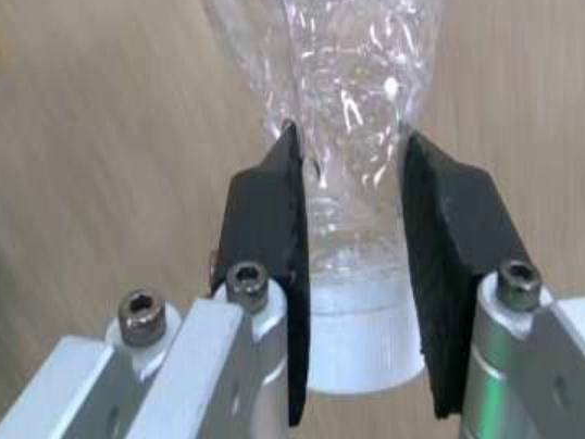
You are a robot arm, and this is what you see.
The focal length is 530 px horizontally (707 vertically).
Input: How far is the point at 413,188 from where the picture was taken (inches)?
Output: 4.8 in or so.
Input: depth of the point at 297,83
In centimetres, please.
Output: That's 13.1 cm.
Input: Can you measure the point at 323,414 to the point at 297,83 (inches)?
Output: Estimated: 8.8 in.
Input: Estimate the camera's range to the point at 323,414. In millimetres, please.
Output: Its depth is about 324 mm.
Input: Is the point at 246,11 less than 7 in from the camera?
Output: Yes
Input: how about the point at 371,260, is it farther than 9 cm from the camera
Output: Yes
